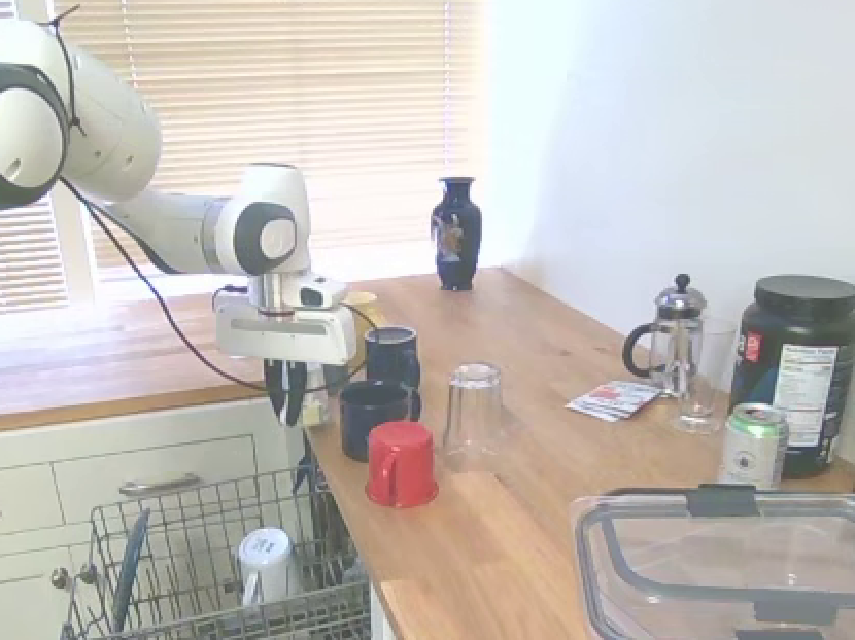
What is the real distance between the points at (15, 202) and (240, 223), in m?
0.35
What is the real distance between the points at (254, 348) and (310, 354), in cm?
8.3
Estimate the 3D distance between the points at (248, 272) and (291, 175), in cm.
14.3
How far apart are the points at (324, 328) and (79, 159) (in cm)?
41.4
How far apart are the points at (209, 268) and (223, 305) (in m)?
0.14
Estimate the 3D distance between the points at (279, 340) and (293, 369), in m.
0.04
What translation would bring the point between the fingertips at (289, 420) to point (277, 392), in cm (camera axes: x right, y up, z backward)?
-1.6, 4.0, 2.1
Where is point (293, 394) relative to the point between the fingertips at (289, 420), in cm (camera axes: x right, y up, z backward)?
0.7, 3.7, 3.1
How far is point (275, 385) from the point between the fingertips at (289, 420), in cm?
5.7
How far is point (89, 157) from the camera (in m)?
0.71
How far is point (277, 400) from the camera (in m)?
1.12
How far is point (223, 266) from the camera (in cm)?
94.5
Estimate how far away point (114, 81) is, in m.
0.71
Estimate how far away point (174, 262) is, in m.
0.98
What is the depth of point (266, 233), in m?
0.94
